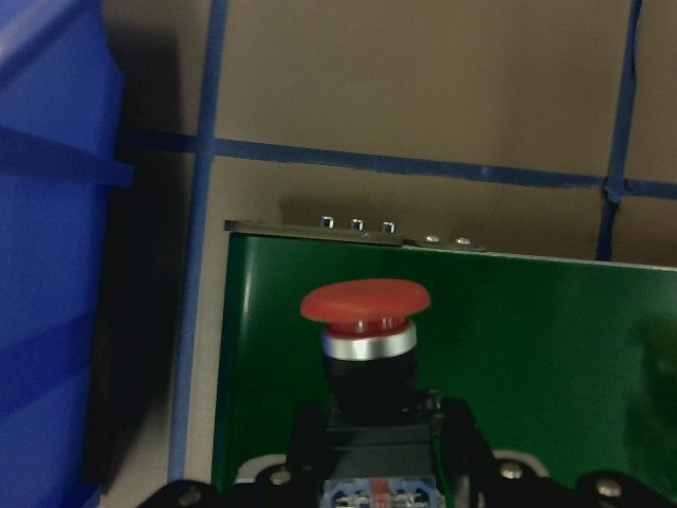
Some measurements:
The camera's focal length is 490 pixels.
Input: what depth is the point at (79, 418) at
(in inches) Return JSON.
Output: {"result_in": 10.9}
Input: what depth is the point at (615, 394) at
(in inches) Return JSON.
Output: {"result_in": 9.2}
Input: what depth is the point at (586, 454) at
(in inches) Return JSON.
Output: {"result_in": 9.2}
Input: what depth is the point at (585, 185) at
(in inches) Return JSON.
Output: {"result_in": 11.6}
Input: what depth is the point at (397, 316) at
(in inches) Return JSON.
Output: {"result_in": 5.8}
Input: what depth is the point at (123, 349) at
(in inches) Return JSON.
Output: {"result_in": 11.6}
